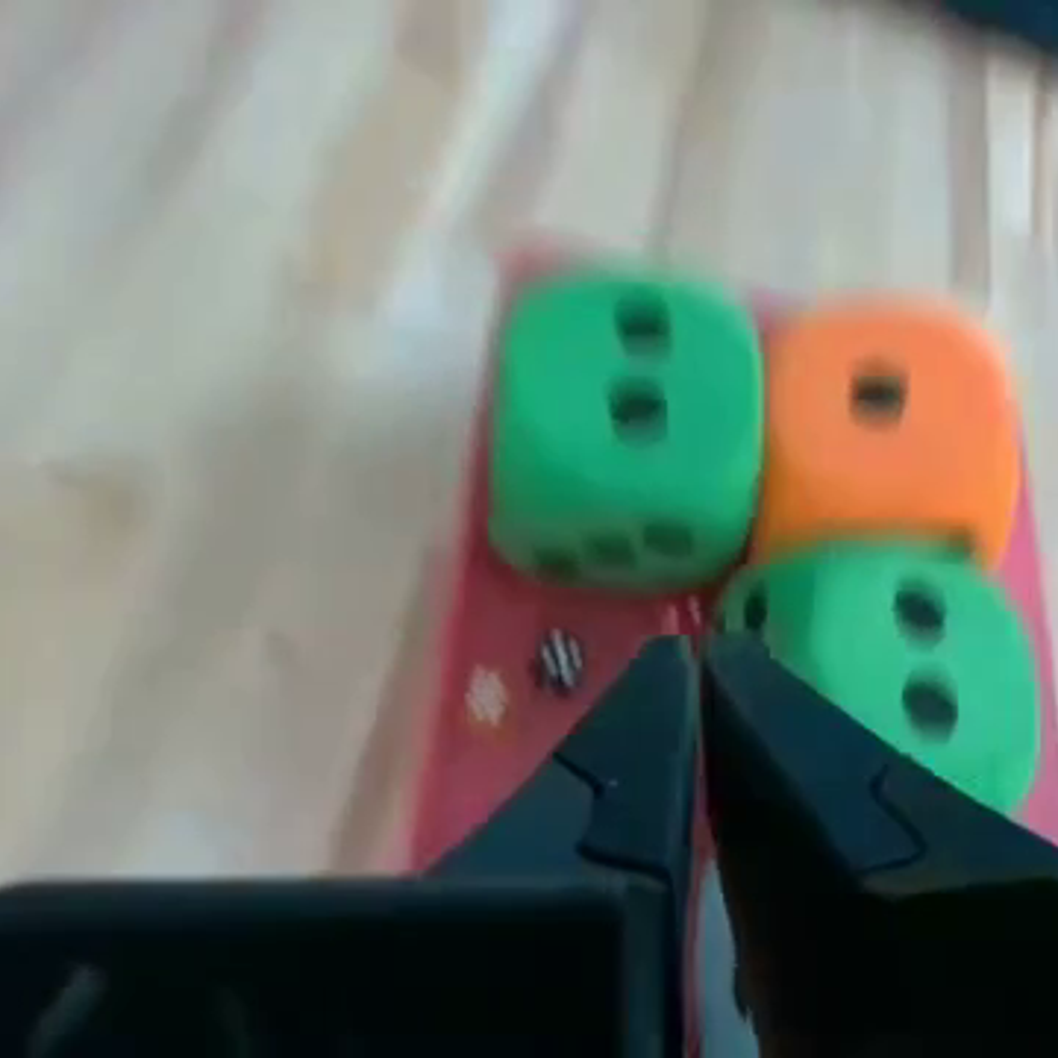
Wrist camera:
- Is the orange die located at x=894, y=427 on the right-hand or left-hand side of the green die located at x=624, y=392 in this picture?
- right
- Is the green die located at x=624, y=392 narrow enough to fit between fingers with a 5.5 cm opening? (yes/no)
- no
